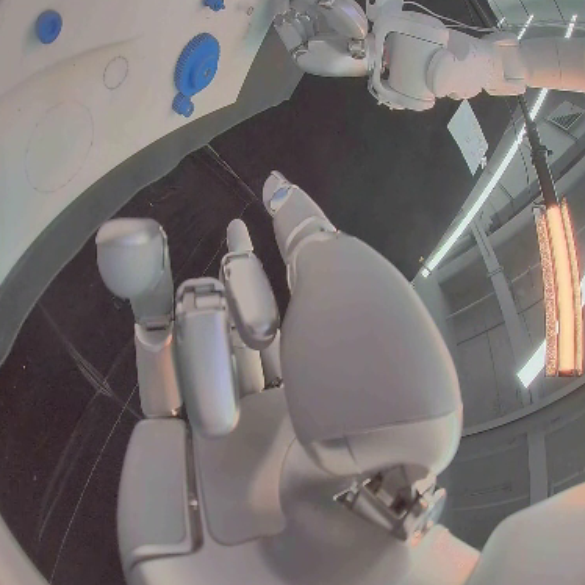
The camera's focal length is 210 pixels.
So how far away from us is the point at (218, 50) in this picture? I need it in centimeters. Round it. Format: JSON
=> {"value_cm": 16}
Compare the depth of the point at (418, 193) and the point at (412, 255); which is closer to the camera? Format: JSON
=> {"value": "point at (418, 193)"}
Need depth of the point at (416, 243) from the camera. I need it in centimeters. Round it. Format: JSON
=> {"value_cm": 98}
what is distance of the point at (132, 355) to the camera
I need it in centimeters. Round it. Format: JSON
=> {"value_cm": 56}
